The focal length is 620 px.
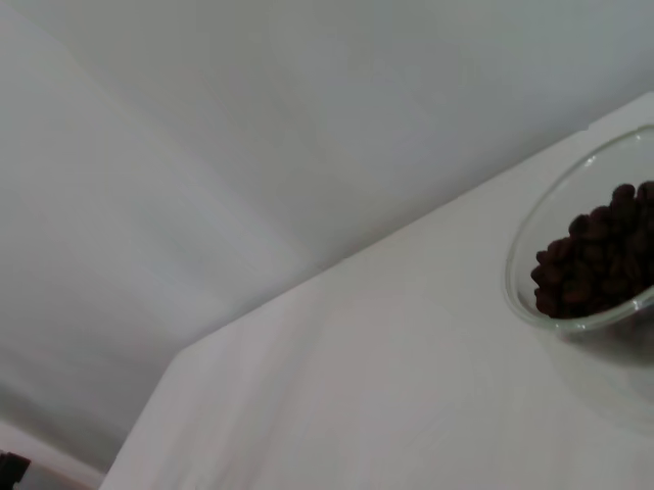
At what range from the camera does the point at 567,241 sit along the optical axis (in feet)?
0.73

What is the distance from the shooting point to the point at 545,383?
0.28m

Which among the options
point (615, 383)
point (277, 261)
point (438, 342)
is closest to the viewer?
point (615, 383)

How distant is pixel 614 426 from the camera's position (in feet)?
0.78

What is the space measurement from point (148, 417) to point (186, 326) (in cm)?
12.7

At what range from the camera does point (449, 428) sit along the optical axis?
1.023ft

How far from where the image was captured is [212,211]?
58.9 cm

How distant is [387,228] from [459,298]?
0.541ft

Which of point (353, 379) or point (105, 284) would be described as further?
point (105, 284)

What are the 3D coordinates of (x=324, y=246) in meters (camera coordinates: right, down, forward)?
(-0.009, 0.000, 0.576)

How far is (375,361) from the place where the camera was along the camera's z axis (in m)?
0.41

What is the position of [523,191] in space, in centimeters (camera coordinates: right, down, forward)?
(12.0, -3.5, 39.3)

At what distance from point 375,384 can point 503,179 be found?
0.16 m

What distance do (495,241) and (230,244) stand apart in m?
0.31

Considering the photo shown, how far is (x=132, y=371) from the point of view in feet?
3.05

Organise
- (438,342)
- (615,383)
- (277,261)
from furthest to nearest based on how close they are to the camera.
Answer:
(277,261) → (438,342) → (615,383)

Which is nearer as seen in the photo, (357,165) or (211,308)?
(357,165)

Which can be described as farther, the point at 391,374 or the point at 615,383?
the point at 391,374

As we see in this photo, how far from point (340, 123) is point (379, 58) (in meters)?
0.07

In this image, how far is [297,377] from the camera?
49.5cm

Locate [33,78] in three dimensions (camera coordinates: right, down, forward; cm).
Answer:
(-25.6, -14.4, 53.2)

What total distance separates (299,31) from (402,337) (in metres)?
0.21

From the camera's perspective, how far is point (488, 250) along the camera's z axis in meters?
0.38
